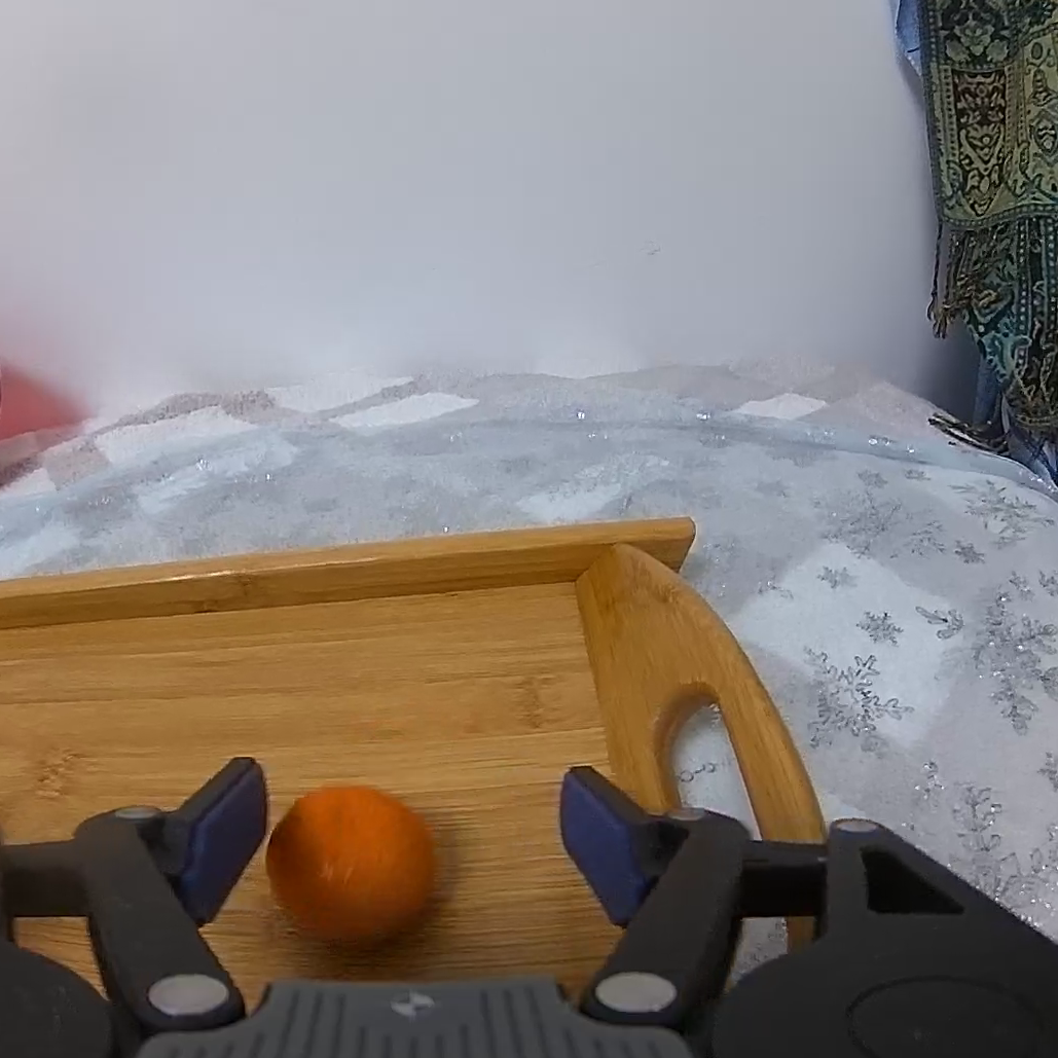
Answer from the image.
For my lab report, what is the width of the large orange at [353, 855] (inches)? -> A gripper closing on the large orange at [353, 855] needs an opening of about 1.4 inches.
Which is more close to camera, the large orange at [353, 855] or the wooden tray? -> Looking at the large orange at [353, 855] and the wooden tray, the camera sits closer to the large orange.
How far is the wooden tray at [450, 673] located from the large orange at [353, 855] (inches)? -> The large orange at [353, 855] lies at a distance from the wooden tray at [450, 673] of about 3.5 inches.
